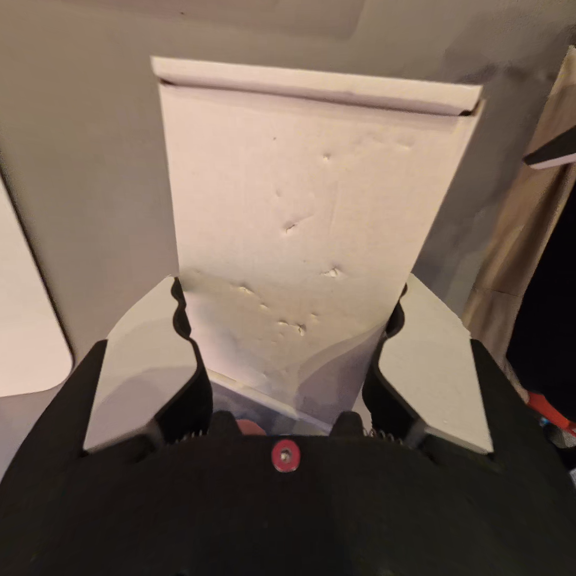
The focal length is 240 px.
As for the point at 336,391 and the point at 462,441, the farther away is the point at 336,391.
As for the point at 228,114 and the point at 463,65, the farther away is the point at 463,65.
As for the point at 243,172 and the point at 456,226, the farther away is the point at 456,226.
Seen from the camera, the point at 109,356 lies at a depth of 7.5 centimeters.
